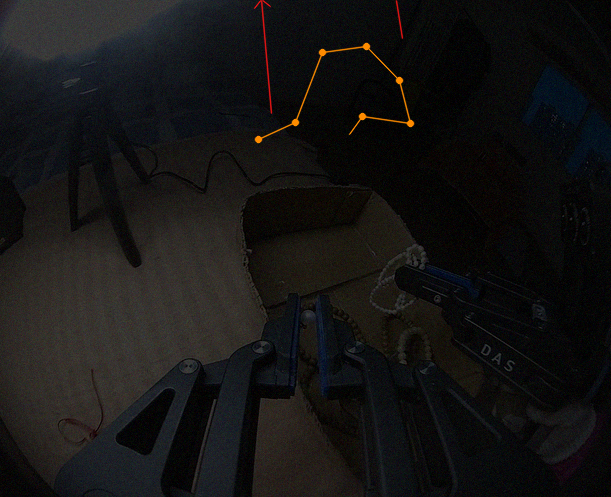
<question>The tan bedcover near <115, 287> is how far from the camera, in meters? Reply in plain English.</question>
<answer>The camera's distance to the tan bedcover near <115, 287> comes out to 0.173 metres.</answer>
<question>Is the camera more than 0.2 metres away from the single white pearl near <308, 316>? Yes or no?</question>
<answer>no</answer>
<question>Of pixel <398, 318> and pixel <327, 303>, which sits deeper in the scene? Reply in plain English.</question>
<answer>Ranking pixel <398, 318> and pixel <327, 303> by depth, the farther comes out as pixel <398, 318>.</answer>
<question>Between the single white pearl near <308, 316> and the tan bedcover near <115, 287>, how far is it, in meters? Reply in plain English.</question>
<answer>The distance of the tan bedcover near <115, 287> from the single white pearl near <308, 316> is about 0.200 metres.</answer>
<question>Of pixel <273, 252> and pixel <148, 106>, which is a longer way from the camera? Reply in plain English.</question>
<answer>Comparing how far pixel <273, 252> and pixel <148, 106> are from the camera, the farther is pixel <148, 106>.</answer>
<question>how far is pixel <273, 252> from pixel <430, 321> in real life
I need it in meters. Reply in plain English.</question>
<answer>From pixel <430, 321> to pixel <273, 252> it is 0.191 metres.</answer>
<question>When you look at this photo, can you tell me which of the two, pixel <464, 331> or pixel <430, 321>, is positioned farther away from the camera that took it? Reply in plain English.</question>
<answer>Measured from the camera, the farther of pixel <464, 331> and pixel <430, 321> is pixel <430, 321>.</answer>
